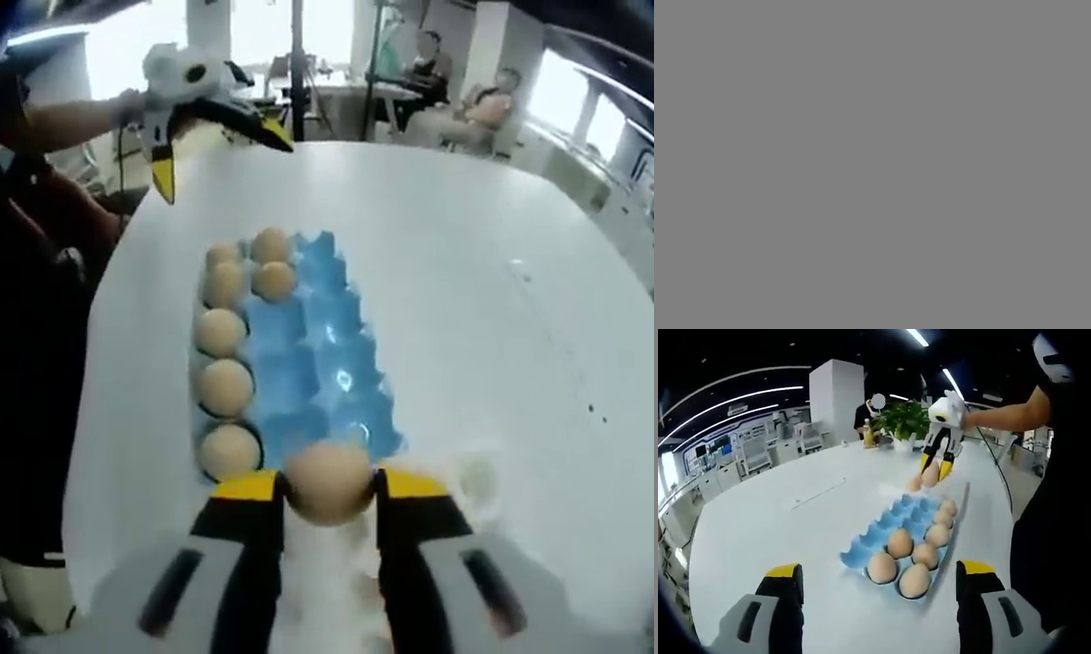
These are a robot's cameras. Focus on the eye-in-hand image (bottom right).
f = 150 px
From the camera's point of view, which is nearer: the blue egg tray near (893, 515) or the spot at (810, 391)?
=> blue egg tray near (893, 515)
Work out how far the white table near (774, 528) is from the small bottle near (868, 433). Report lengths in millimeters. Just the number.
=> 846
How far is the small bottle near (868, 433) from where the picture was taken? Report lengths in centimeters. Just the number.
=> 96.6
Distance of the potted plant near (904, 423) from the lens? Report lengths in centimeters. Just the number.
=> 72.8
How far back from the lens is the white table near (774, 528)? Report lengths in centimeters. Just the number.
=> 30.5
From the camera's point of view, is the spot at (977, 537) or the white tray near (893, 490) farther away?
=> white tray near (893, 490)
